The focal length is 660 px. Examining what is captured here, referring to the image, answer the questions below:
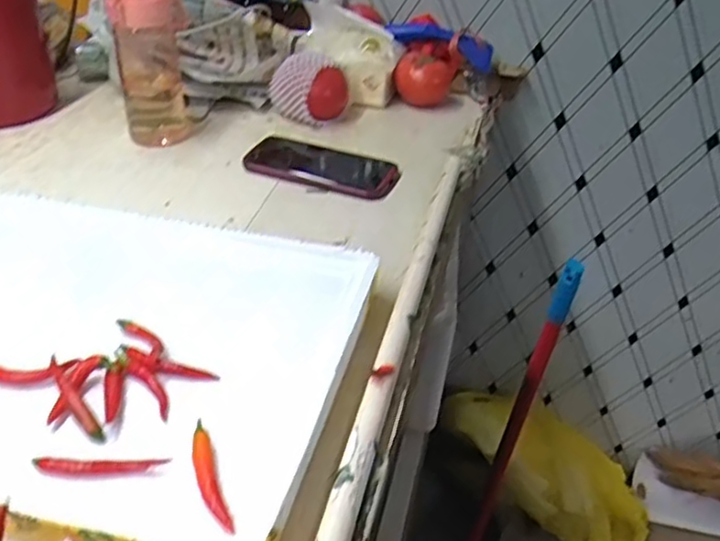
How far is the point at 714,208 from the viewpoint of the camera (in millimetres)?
1085

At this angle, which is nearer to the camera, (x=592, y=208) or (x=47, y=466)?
(x=47, y=466)

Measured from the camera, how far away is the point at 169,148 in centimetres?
78.9

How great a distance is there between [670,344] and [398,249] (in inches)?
32.75

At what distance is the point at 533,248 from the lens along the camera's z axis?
3.863 feet

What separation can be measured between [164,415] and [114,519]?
0.236 feet

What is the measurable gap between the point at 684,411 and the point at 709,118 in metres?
0.59

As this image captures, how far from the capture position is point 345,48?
871mm

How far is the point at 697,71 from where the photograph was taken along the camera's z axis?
977 mm

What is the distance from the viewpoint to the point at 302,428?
1.359 ft

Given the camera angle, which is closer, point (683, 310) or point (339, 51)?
point (339, 51)

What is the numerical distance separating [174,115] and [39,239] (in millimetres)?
270

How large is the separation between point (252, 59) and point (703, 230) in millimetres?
786

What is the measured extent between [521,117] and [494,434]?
53.7 cm

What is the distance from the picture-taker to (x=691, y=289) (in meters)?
1.17

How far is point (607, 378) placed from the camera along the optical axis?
129.8 cm

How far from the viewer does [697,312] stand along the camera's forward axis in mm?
1187

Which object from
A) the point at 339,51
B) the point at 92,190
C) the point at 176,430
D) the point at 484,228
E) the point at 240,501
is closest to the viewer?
the point at 240,501

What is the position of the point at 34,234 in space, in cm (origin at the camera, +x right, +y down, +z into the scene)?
(-29.1, -3.2, 58.9)

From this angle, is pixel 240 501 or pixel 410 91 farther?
pixel 410 91

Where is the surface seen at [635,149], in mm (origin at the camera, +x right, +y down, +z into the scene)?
(438, -192, 1049)

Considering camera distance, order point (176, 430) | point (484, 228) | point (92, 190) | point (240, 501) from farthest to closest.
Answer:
1. point (484, 228)
2. point (92, 190)
3. point (176, 430)
4. point (240, 501)

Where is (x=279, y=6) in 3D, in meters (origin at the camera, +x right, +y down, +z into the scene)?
(-0.121, -0.397, 0.995)
